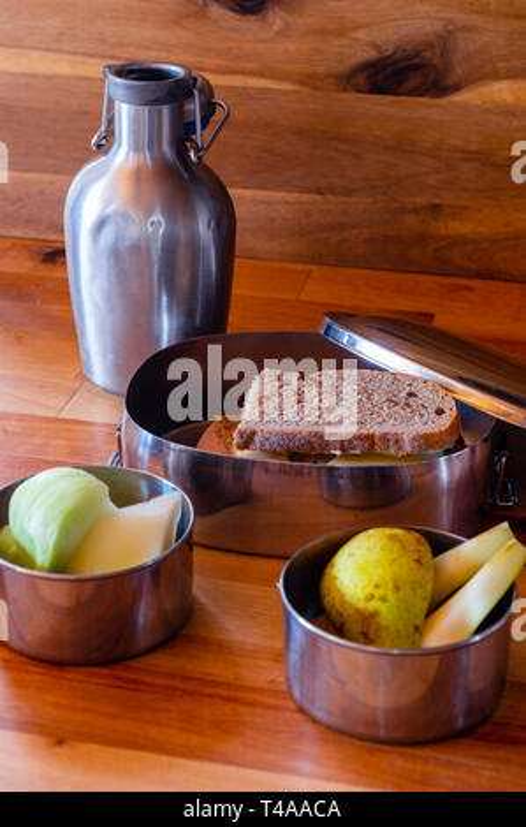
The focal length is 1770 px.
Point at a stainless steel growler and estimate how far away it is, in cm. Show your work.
Position in the image: (150, 222)
Endpoints: (122, 391), (164, 64)
Size in pixels = sqrt((164 - 122)**2 + (391 - 64)**2) = 330 px
True size ~ 18.0 cm
Depth = focal length * true size / size in pixels = 1770 * 18.0 / 330 = 96.5 cm
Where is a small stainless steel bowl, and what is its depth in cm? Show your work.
Position in the image: (387, 673)
Endpoints: (285, 623), (496, 704)
Size in pixels = sqrt((496 - 285)**2 + (704 - 623)**2) = 226 px
True size ~ 9.3 cm
Depth = focal length * true size / size in pixels = 1770 * 9.3 / 226 = 72.8 cm
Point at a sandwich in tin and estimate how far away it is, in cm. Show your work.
Position in the image: (324, 430)
Endpoints: (201, 437), (458, 416)
Size in pixels = sqrt((458 - 201)**2 + (437 - 416)**2) = 258 px
True size ~ 12.7 cm
Depth = focal length * true size / size in pixels = 1770 * 12.7 / 258 = 87.1 cm
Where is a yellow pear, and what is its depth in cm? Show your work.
Position in the image: (380, 588)
Endpoints: (366, 643), (394, 528)
Size in pixels = sqrt((394 - 366)**2 + (643 - 528)**2) = 118 px
True size ~ 5.0 cm
Depth = focal length * true size / size in pixels = 1770 * 5.0 / 118 = 75.0 cm
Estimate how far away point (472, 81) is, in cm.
112.8
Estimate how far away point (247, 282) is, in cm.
117.4
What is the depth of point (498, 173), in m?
1.149
